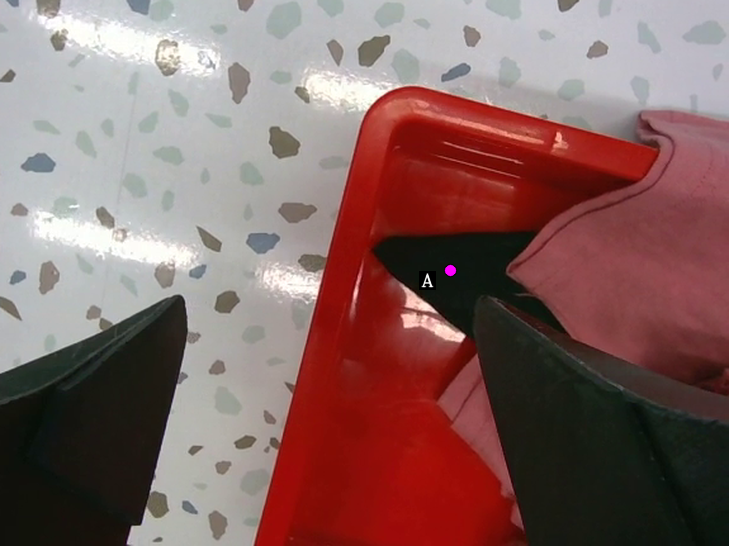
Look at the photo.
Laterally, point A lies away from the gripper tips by 6.4 centimetres right.
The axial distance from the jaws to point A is 8.2 centimetres.
